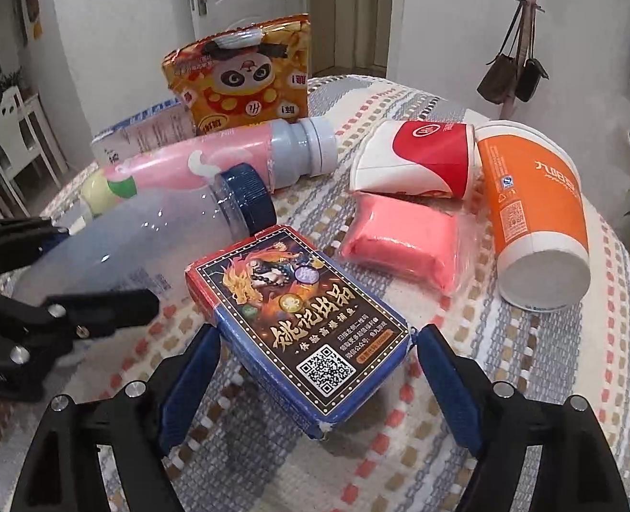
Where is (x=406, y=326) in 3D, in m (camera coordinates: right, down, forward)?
(0.037, 0.029, 0.114)

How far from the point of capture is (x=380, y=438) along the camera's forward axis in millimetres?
104

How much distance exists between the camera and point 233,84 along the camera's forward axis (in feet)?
0.498

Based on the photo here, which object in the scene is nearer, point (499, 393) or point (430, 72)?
point (499, 393)

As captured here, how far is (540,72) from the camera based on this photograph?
790 mm

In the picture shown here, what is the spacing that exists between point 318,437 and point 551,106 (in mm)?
1752

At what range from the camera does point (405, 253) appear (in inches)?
5.29

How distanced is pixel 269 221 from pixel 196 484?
130 millimetres

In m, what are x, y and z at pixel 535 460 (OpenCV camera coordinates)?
(0.102, 0.096, 0.083)

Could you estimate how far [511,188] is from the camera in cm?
12.7

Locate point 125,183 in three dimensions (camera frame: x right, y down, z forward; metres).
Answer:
(-0.110, -0.041, 0.142)

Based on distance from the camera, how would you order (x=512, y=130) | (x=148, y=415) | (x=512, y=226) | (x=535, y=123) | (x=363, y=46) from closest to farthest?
(x=148, y=415) → (x=512, y=226) → (x=512, y=130) → (x=535, y=123) → (x=363, y=46)

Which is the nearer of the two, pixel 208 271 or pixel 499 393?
pixel 499 393

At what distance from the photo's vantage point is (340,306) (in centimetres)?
11.6

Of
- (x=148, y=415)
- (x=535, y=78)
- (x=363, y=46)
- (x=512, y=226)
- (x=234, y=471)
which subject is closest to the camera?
(x=148, y=415)

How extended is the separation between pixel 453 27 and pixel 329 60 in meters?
1.912

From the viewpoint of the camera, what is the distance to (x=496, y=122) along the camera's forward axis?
16.2 centimetres

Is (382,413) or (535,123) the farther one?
(535,123)

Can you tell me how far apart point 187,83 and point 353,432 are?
0.655 feet

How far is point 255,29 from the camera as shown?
0.131 metres

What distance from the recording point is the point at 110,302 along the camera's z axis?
9.9 cm

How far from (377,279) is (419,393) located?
0.062 metres

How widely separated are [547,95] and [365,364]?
1.707m
